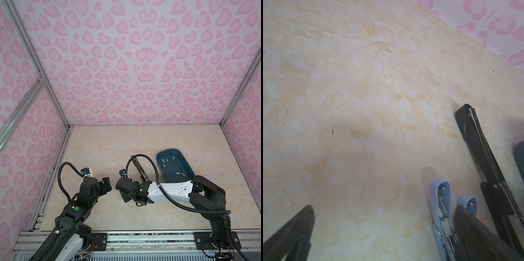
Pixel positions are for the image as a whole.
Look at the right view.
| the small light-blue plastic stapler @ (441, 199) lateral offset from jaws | right by 8.2 centimetres |
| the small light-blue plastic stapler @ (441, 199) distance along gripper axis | 7.6 centimetres |
